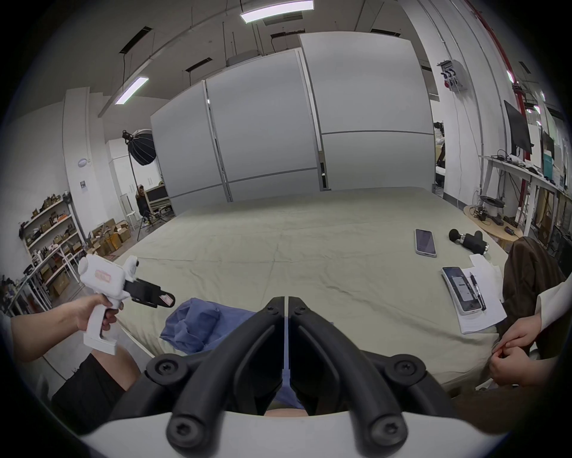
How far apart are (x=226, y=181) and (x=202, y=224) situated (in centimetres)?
87.8

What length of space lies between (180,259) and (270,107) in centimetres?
145.0

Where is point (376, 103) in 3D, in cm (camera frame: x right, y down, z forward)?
(80.6, -112.5, 109.7)

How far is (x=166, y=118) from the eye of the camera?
56.73 inches

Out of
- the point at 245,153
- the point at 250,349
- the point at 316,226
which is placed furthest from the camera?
the point at 245,153

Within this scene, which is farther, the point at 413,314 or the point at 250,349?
the point at 413,314

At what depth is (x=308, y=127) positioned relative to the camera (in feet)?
4.390

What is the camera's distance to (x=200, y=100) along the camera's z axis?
1.315 m

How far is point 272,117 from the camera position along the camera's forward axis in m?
1.340

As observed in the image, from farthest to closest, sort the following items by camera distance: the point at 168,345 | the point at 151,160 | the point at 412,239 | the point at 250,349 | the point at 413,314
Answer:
the point at 151,160 > the point at 412,239 > the point at 168,345 > the point at 413,314 > the point at 250,349

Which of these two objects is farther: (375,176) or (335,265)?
(375,176)

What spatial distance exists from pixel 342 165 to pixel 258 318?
5.177ft

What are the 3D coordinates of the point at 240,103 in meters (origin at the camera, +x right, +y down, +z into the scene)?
(-0.437, -1.222, 1.309)

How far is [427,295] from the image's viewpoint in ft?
0.964

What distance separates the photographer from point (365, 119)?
3.911 ft

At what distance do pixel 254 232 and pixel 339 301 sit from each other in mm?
493

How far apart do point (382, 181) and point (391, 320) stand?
148.3cm

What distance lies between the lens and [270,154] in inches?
59.45

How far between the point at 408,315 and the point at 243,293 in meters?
0.414

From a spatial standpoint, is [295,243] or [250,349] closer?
[250,349]

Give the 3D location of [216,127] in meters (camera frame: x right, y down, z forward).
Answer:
(-0.719, -1.052, 1.455)

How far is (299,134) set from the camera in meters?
1.379

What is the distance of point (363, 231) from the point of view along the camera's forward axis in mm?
600
